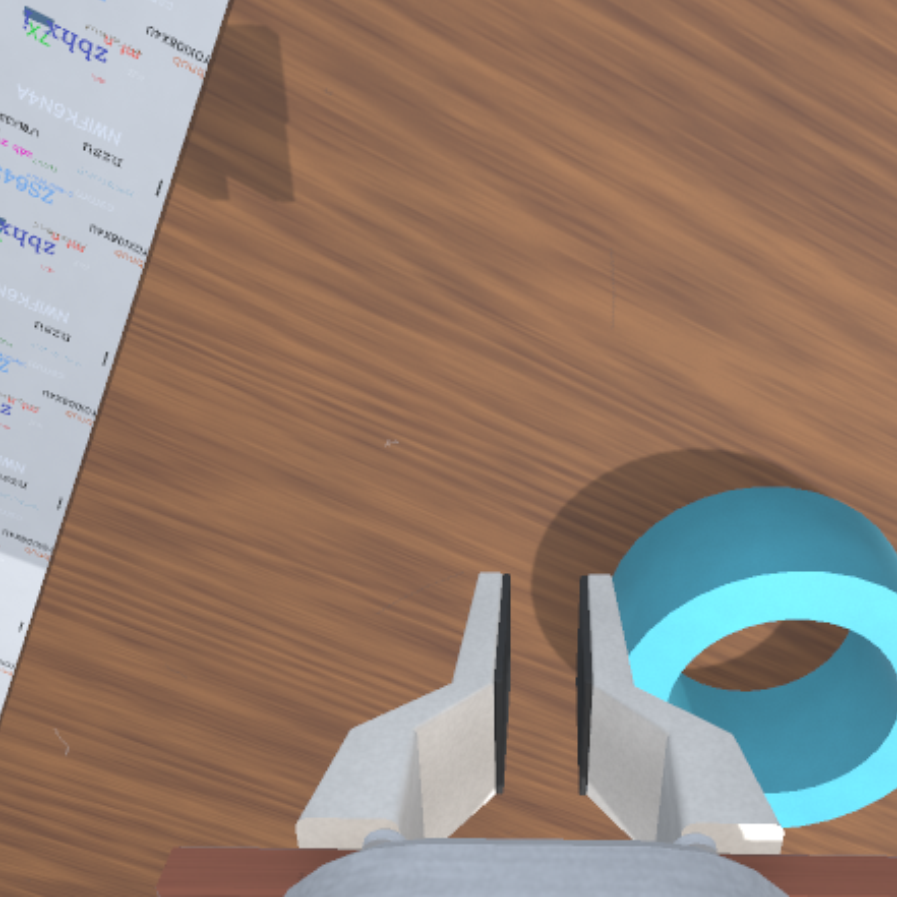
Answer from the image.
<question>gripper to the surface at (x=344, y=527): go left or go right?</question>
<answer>left</answer>
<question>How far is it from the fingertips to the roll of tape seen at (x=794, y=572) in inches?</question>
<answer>5.2</answer>
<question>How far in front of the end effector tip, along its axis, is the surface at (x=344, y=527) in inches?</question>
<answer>5.5</answer>
